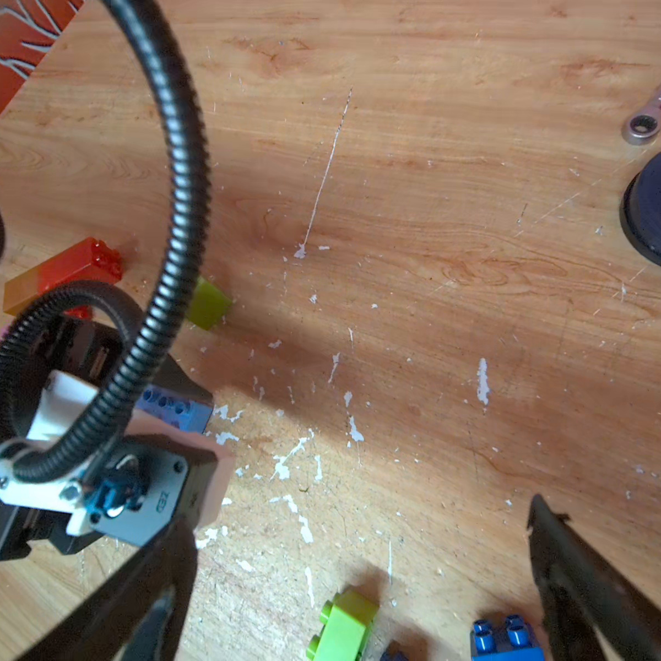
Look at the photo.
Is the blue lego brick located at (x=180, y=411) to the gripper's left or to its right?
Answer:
left
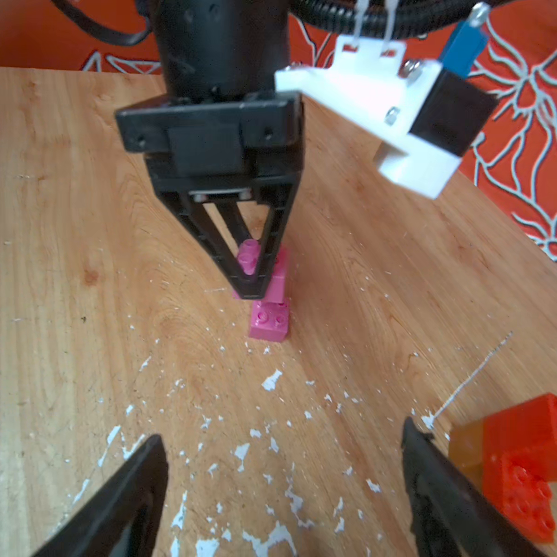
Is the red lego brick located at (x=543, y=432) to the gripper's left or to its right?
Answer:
right
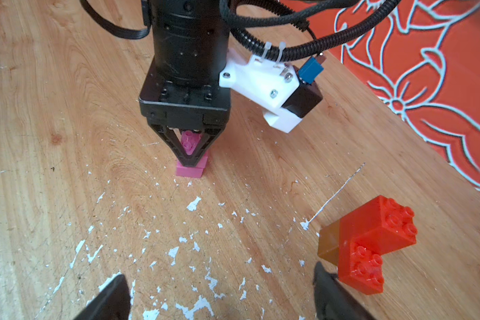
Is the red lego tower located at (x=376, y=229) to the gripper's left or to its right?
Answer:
right
